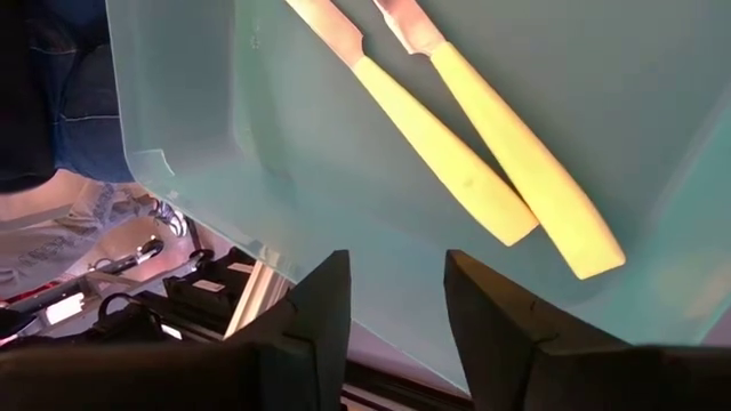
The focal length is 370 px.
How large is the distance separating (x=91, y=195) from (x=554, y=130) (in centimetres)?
172.6

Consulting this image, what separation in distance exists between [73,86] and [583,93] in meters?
0.63

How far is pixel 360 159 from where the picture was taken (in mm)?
205

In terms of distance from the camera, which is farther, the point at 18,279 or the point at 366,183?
the point at 18,279

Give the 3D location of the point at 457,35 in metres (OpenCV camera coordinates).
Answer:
(0.040, -0.072, 0.156)

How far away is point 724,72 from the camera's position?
4.49 inches

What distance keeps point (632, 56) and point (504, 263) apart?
98mm

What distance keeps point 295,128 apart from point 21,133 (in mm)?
542

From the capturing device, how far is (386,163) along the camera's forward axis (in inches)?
7.72

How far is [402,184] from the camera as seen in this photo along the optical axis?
195 millimetres

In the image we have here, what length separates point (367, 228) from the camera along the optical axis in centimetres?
21.4

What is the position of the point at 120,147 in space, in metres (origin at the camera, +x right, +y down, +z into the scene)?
(-0.337, -0.081, 0.507)

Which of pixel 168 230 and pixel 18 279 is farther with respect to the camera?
pixel 168 230

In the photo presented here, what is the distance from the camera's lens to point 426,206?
7.51 inches

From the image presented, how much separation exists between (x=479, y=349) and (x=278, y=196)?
18.4cm

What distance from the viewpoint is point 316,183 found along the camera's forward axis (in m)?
0.23

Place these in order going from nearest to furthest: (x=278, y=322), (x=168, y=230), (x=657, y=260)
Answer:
(x=278, y=322)
(x=657, y=260)
(x=168, y=230)

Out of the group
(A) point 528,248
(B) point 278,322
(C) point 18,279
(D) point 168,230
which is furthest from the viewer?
(D) point 168,230

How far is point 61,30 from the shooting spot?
51.3cm

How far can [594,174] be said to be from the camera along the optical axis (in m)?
0.14

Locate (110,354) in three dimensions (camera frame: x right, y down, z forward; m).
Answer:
(-0.024, 0.014, 0.035)

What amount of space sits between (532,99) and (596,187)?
4.3 cm

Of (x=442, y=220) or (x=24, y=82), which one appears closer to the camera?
(x=442, y=220)
